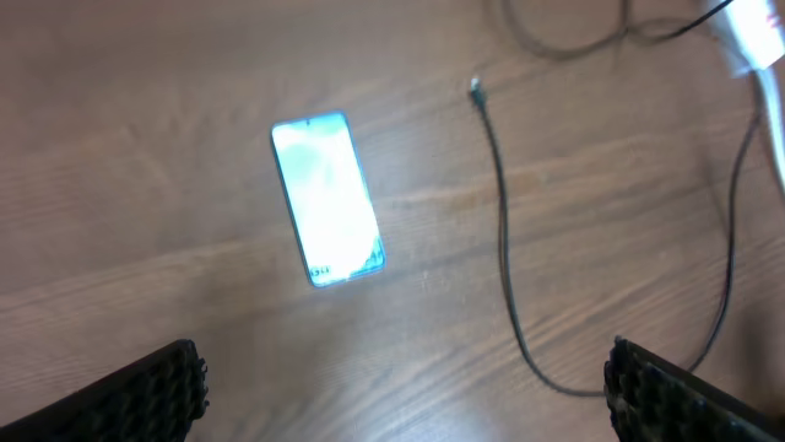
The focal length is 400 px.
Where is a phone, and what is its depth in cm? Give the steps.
Location: (331, 209)
Edges: (305, 118), (350, 277)
Apparent size = √((350 - 305)² + (277 - 118)²) = 165 px
True size ≈ 15.9 cm
Distance from the camera = focal length × true size / apparent size = 400 × 15.9 / 165 = 38.5 cm
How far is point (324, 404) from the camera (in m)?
0.38
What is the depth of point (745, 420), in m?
0.06
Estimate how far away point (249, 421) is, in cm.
36.1
